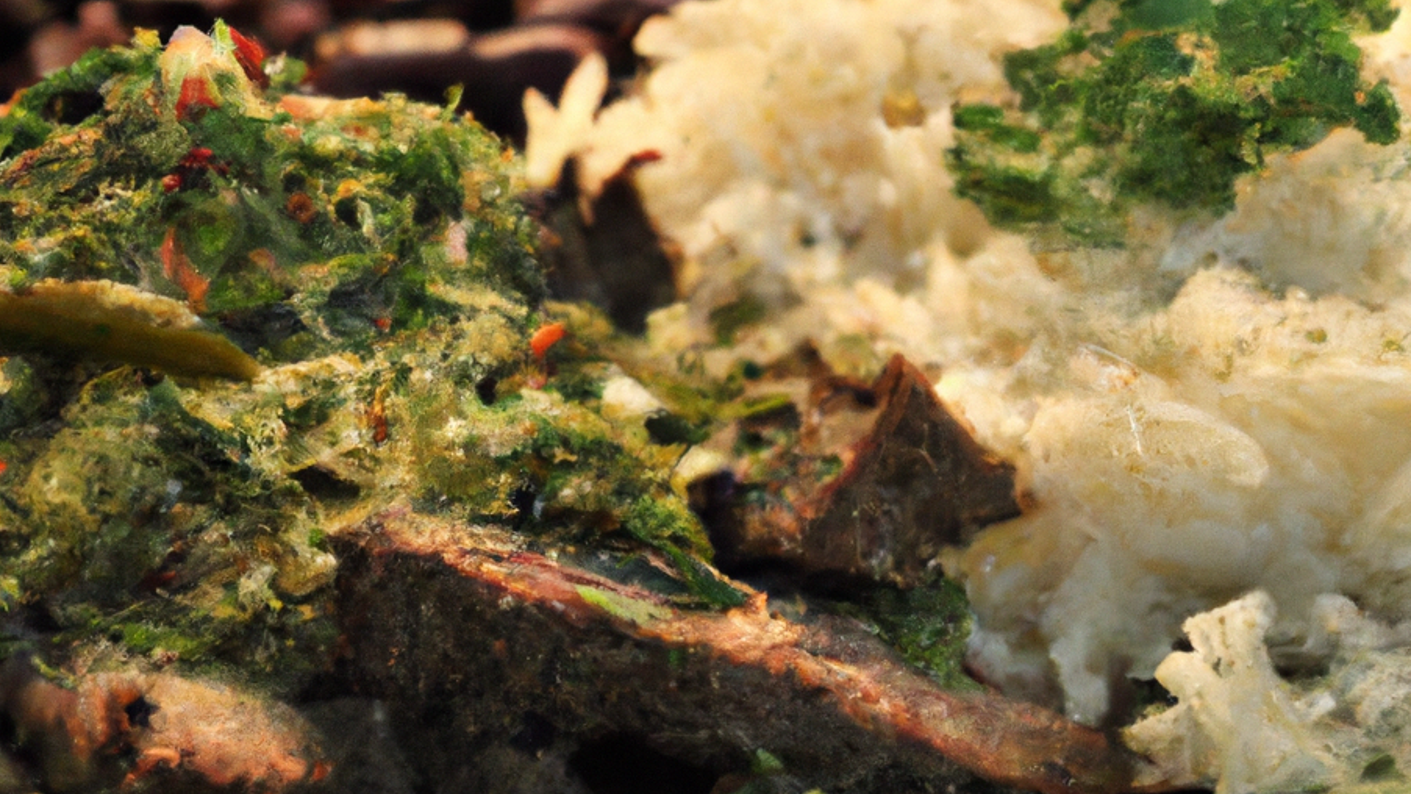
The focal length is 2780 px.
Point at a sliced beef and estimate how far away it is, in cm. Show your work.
Position in the image: (688, 693)
Endpoints: (342, 610), (1124, 788)
Apparent span = √((1124 − 342)² + (788 − 610)²) = 802 px
Physical span ≈ 6.8 cm
Depth = focal length × physical span ÷ apparent span = 2780 × 6.8 ÷ 802 = 23.6 cm
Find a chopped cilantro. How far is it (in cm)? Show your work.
Position in the image: (1172, 92)
Endpoints: (955, 175), (1391, 7)
Apparent span = √((1391 − 955)² + (175 − 7)²) = 467 px
Physical span ≈ 4.5 cm
Depth = focal length × physical span ÷ apparent span = 2780 × 4.5 ÷ 467 = 26.8 cm
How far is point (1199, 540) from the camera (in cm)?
25.4
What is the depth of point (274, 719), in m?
0.232
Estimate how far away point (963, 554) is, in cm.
25.7
